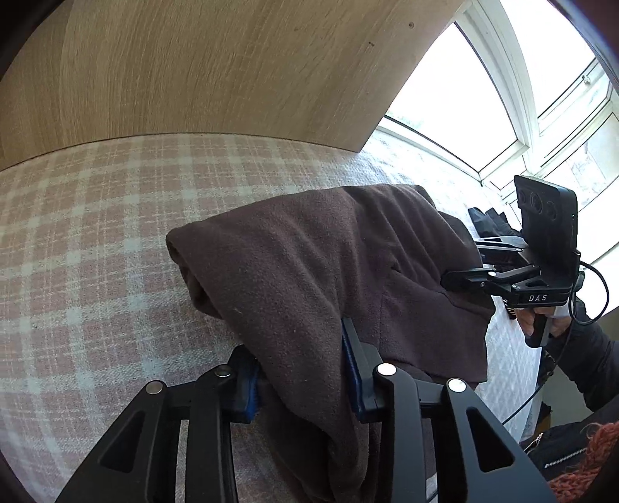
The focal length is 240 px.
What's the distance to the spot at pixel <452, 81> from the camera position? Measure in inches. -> The depth is 14.5 in.
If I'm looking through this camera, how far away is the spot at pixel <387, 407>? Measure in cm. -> Around 6.6 cm.
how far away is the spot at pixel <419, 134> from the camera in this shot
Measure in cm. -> It's 53.7 cm away.
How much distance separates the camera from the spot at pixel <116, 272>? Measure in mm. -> Its depth is about 121 mm.
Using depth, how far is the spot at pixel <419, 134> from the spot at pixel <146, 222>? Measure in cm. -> approx 66.4 cm
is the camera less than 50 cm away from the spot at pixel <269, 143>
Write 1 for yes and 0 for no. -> 1
